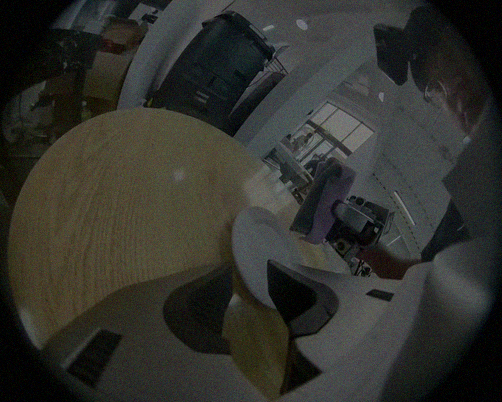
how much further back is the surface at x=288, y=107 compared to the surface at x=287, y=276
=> About 53.5 cm.
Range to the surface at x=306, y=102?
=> About 58.9 cm.
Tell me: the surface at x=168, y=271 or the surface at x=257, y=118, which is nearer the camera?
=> The surface at x=168, y=271.
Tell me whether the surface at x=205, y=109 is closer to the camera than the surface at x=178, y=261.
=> No.
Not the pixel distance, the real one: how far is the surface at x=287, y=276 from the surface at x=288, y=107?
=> About 85.6 cm.
